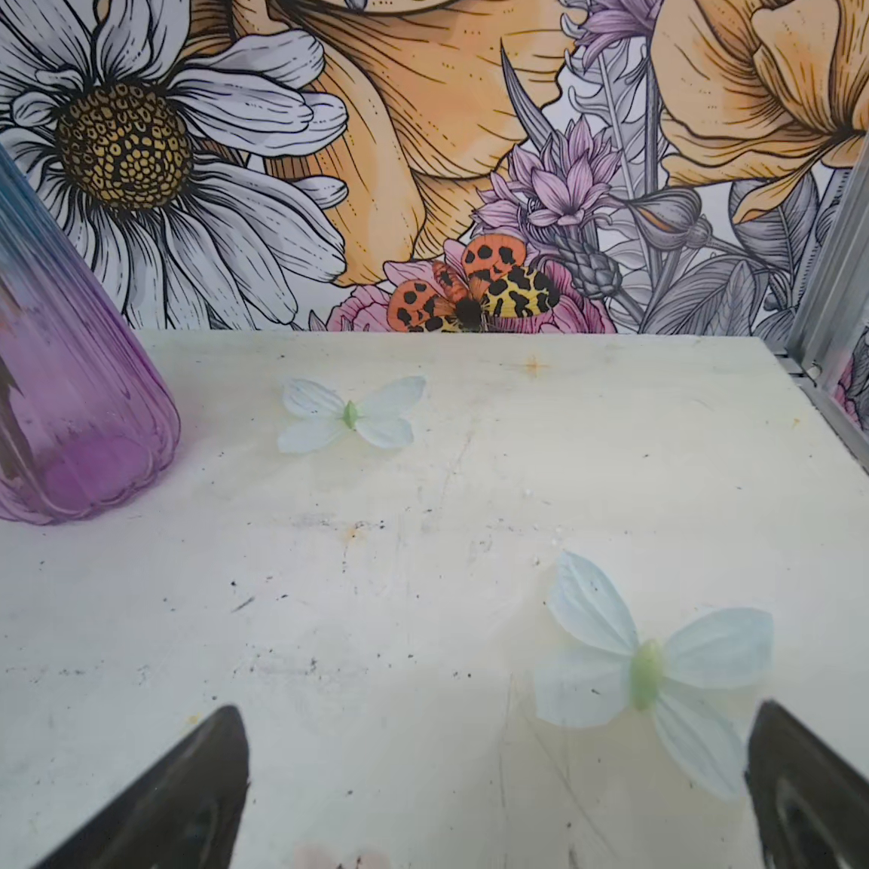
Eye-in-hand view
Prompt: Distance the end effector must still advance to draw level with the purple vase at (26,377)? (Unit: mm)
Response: ~163 millimeters

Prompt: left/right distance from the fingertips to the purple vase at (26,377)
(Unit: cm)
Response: 21.5 centimeters to the left

